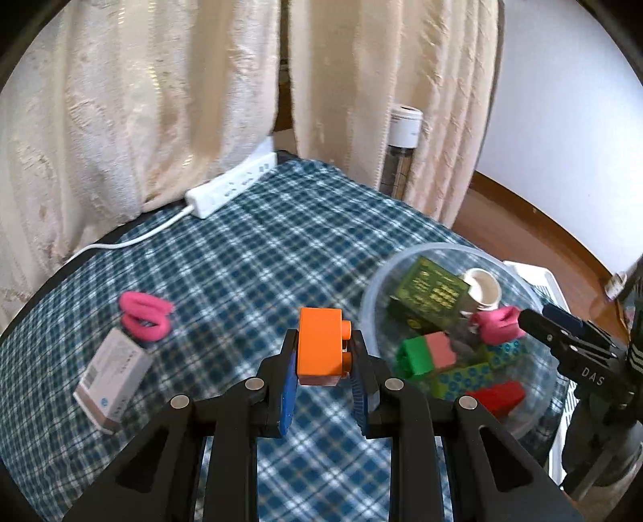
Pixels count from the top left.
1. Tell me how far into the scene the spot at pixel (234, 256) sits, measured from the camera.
0.291 meters
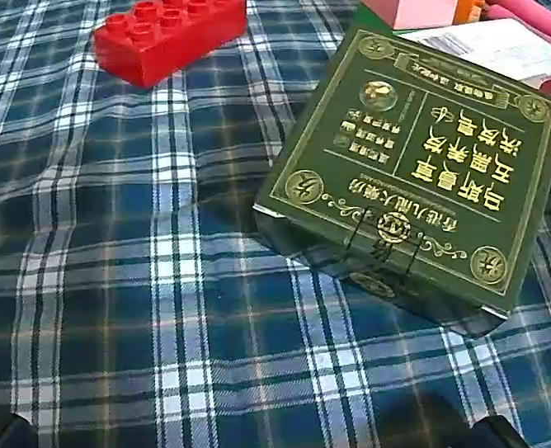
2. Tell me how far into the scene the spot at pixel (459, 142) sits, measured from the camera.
0.120 meters
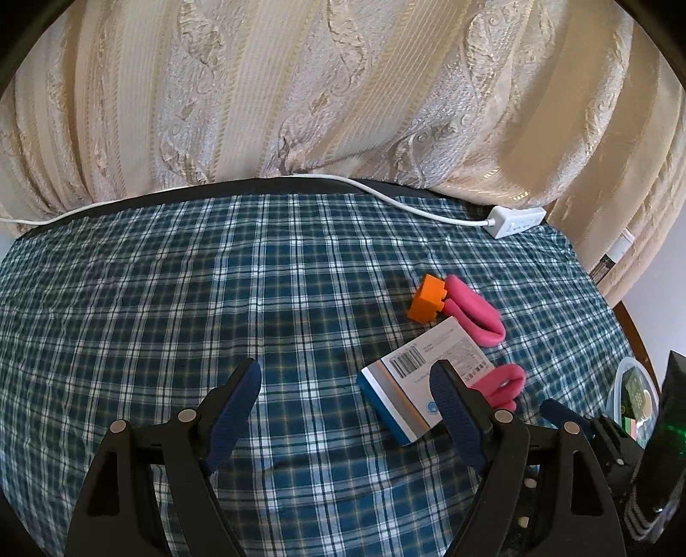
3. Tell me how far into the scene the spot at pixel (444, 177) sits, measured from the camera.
0.335 meters
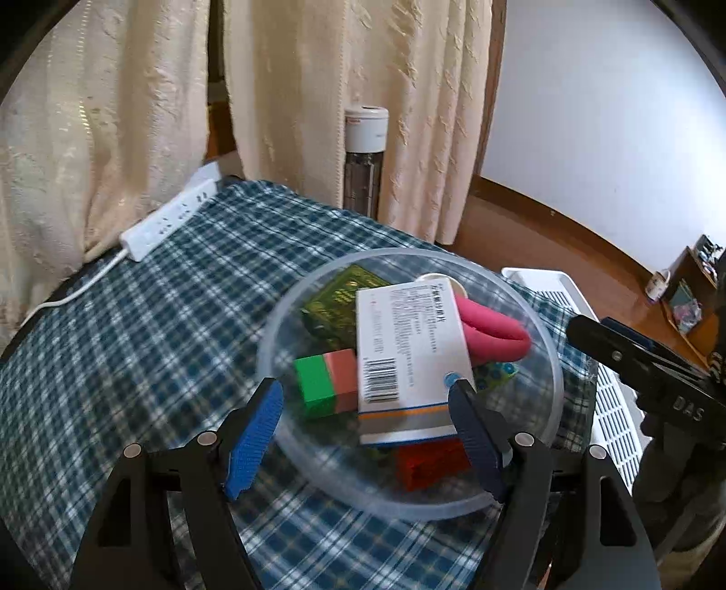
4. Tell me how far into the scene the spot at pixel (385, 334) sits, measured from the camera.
0.166 meters
